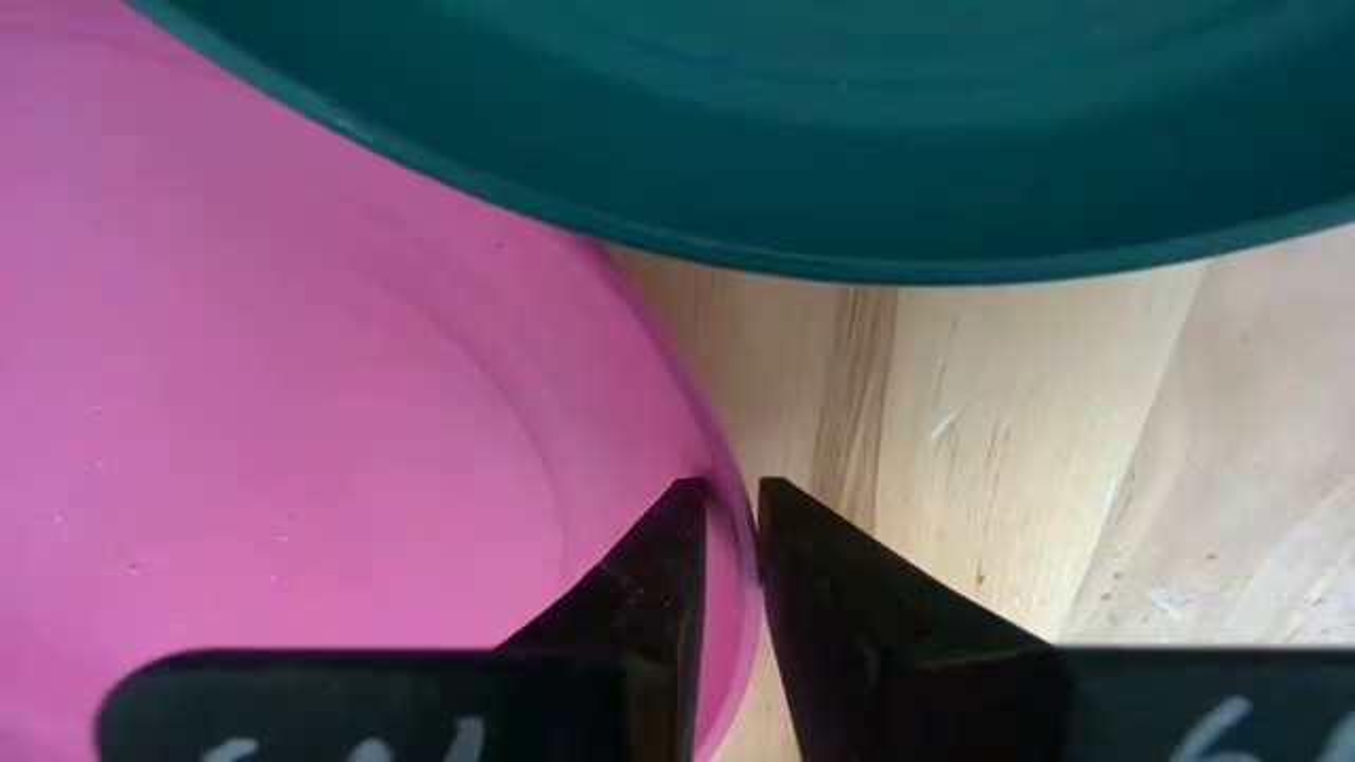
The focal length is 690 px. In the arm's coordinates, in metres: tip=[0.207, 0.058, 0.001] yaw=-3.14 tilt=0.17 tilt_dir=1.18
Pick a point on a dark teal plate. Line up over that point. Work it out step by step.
Dark teal plate: pixel (896, 140)
Going straight down, the gripper lands at: (738, 473)
Offset right in the image ≈ 0.017 m
Offset up in the image ≈ 0.055 m
Image right, in the arm's axes = (cos(yaw), sin(yaw)) = (cos(-3.14), sin(-3.14)) = (-1.000, -0.002)
Image up, in the arm's axes = (-sin(yaw), cos(yaw)) = (0.002, -1.000)
Move = offset right × image right + offset up × image up = 0.017 × (-1.000, -0.002) + 0.055 × (0.002, -1.000) = (-0.017, -0.055) m
New position = tip + move = (0.207, 0.058) + (-0.017, -0.055) = (0.190, 0.003) m
Distance to move = √((-0.017)² + (-0.055)²) = 0.058 m
Lined up already (within 0.02 m)? 0.058 ≥ 0.02, so no
